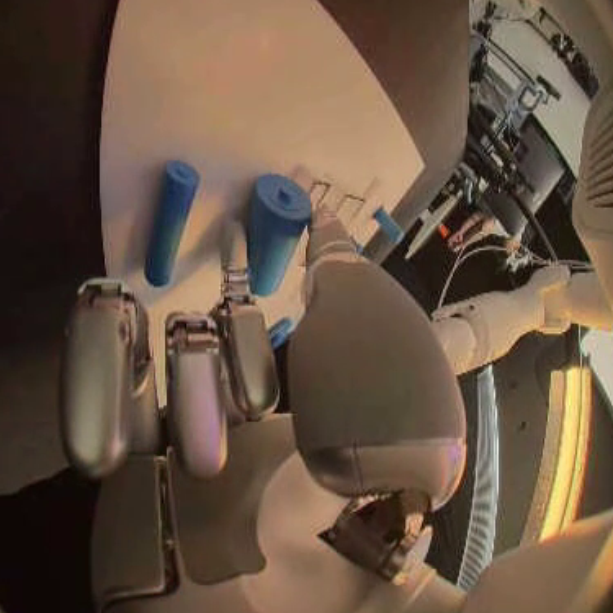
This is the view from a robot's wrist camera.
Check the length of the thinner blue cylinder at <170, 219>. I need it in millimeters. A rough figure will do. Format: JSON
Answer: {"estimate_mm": 50}
